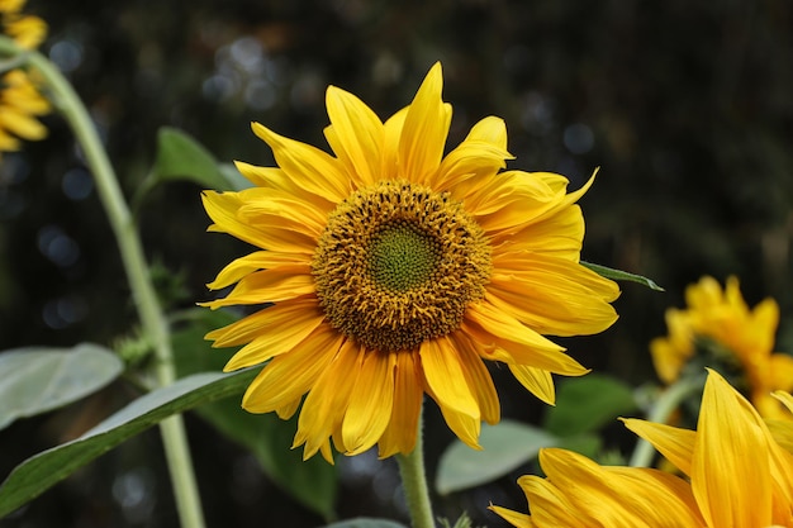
Determine whether the green center disc is narrower than 0.012 m.
=> nope
To grasp the sunflower petal at pixel <425, 129>, what opening width is needed? In m, please. Digits only.
=> 0.016
Could you tell me the width of the yellow sunflower at pixel <400, 276>? In m, please. Digits only.
=> 0.147
Need to know how long the sunflower petal at pixel <425, 129> is before moving on. In m, please. Digits only.
=> 0.044
How much jaw opening does the sunflower center at pixel <399, 265> require? In m, please. Digits only.
=> 0.066
The yellow sunflower at pixel <400, 276> and the green center disc at pixel <402, 257>: distance? In m, please. Digits only.
=> 0.009
